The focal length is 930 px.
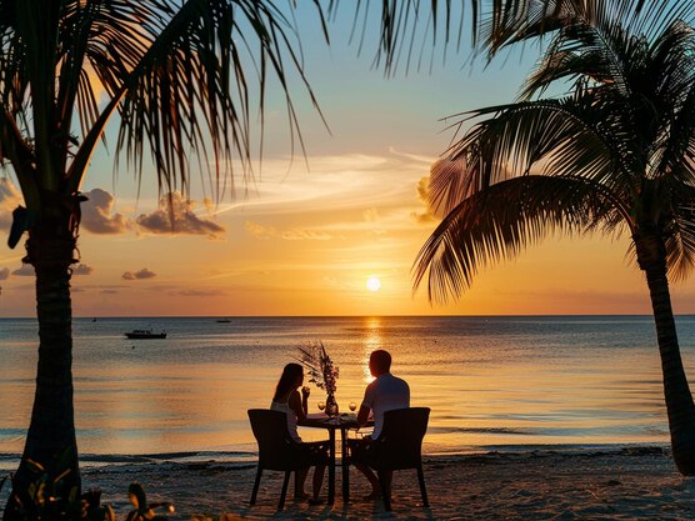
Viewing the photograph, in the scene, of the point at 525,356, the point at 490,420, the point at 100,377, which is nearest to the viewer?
the point at 490,420

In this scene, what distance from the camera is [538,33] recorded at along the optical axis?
9654 millimetres

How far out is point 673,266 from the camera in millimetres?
13054

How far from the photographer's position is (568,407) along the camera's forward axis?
1050 inches

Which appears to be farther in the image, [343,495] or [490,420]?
[490,420]

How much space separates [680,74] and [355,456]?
523cm

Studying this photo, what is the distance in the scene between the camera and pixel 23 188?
5.60 meters

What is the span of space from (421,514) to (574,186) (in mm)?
3749

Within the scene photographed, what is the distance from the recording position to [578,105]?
944 centimetres

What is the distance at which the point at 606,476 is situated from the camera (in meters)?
10.8

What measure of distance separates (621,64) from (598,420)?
48.9 feet

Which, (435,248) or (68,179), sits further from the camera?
(435,248)

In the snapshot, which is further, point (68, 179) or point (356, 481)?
point (356, 481)

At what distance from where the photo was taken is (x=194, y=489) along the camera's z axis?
10713 millimetres

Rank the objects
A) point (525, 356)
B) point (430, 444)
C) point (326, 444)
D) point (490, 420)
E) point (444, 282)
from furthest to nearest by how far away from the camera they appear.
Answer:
1. point (525, 356)
2. point (490, 420)
3. point (430, 444)
4. point (444, 282)
5. point (326, 444)

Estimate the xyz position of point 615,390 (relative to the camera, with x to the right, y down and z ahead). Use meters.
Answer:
(9.68, 4.69, 33.54)

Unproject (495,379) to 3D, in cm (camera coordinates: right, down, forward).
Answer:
(656, 526, 4118)

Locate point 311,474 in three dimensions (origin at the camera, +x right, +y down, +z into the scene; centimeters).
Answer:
(-46, 273, 1189)

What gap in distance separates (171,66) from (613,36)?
651 centimetres

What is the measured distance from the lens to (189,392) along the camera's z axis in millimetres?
34313

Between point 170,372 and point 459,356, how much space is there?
84.4ft

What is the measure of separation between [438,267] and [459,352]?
64.7m

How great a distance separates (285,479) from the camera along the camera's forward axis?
8.73m
